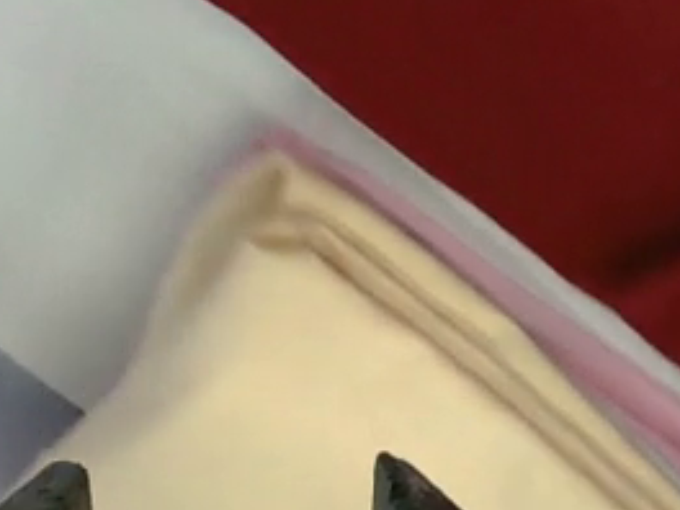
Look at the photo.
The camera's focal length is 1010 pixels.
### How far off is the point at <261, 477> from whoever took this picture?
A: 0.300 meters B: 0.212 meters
A

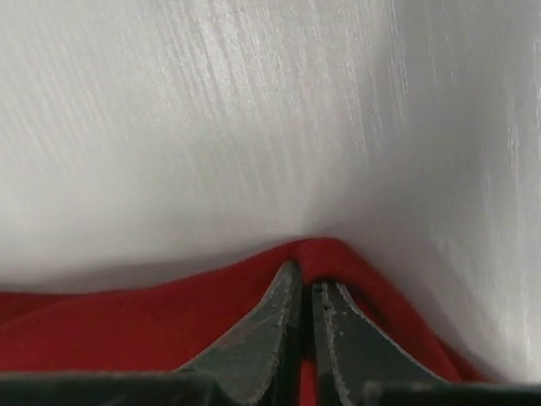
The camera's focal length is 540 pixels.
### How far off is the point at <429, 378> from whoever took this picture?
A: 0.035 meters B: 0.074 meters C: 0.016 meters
B

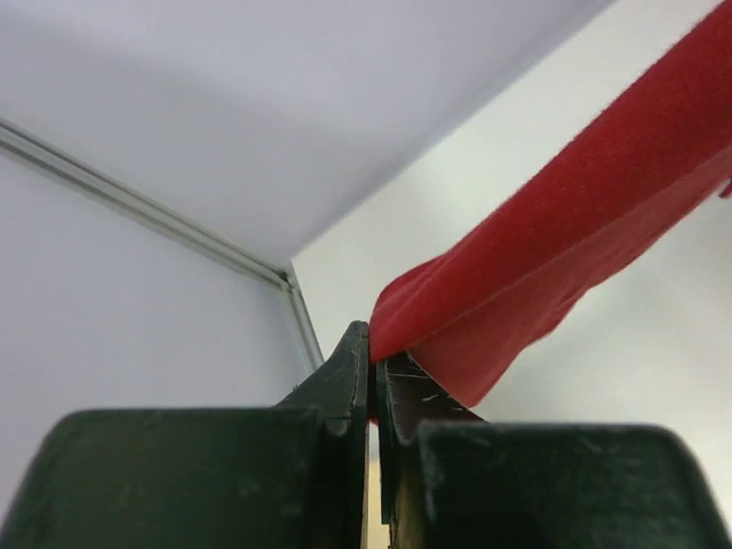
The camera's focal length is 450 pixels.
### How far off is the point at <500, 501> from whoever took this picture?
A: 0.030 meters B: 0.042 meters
A

